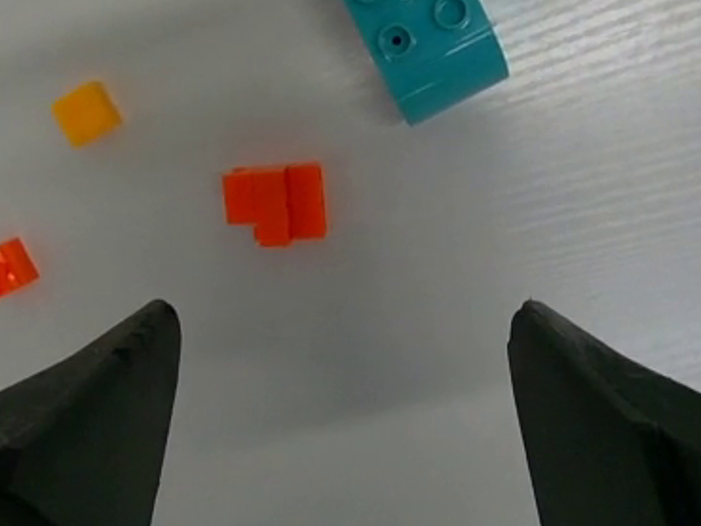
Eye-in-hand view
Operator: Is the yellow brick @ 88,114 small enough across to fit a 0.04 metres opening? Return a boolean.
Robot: True
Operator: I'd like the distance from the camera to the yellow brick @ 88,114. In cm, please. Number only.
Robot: 23.6
